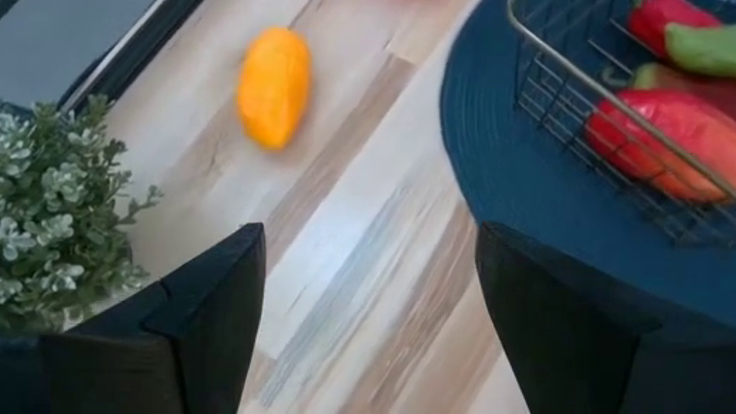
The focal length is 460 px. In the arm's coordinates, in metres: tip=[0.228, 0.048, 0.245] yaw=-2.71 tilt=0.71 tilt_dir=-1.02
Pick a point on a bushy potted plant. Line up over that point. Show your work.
Bushy potted plant: pixel (0, 253)
Going straight down, the gripper lands at: (377, 307)
Offset right in the image ≈ -0.185 m
Offset up in the image ≈ 0.018 m
Image right, in the arm's axes = (cos(yaw), sin(yaw)) = (cos(-2.71), sin(-2.71)) = (-0.908, -0.418)
Image up, in the arm's axes = (-sin(yaw), cos(yaw)) = (0.418, -0.908)
Move = offset right × image right + offset up × image up = -0.185 × (-0.908, -0.418) + 0.018 × (0.418, -0.908) = (0.176, 0.061) m
Goal = tip + move = (0.228, 0.048) + (0.176, 0.061) = (0.404, 0.109) m
Length of the move = √(0.176² + 0.061²) = 0.186 m
Lined up before moving (within 0.02 m)? 0.186 ≥ 0.02, so no
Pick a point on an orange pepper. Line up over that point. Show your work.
Orange pepper: pixel (274, 87)
Going straight down, the gripper lands at: (377, 307)
Offset right in the image ≈ -0.076 m
Offset up in the image ≈ 0.168 m
Image right, in the arm's axes = (cos(yaw), sin(yaw)) = (cos(-2.71), sin(-2.71)) = (-0.908, -0.418)
Image up, in the arm's axes = (-sin(yaw), cos(yaw)) = (0.418, -0.908)
Move = offset right × image right + offset up × image up = -0.076 × (-0.908, -0.418) + 0.168 × (0.418, -0.908) = (0.139, -0.121) m
Goal = tip + move = (0.228, 0.048) + (0.139, -0.121) = (0.367, -0.073) m
Length of the move = √(0.139² + (-0.121)²) = 0.184 m
Lined up before moving (within 0.02 m)? 0.184 ≥ 0.02, so no
